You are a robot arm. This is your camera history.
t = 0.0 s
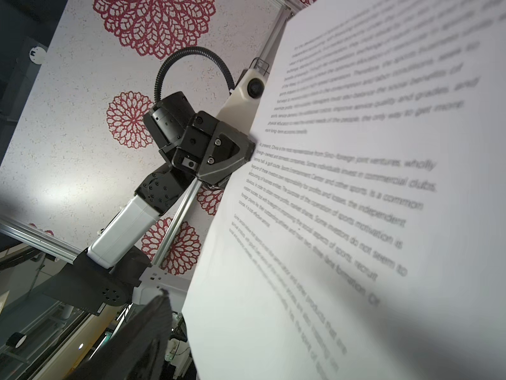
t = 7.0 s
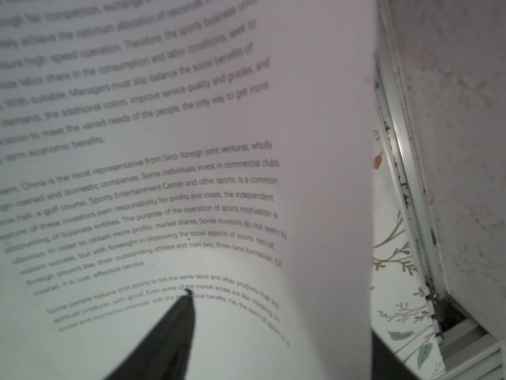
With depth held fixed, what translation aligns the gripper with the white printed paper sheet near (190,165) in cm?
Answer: Left: 3.3 cm, up: 5.0 cm.
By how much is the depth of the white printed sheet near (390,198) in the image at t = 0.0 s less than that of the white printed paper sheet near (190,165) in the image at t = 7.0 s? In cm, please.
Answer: 2.5 cm.
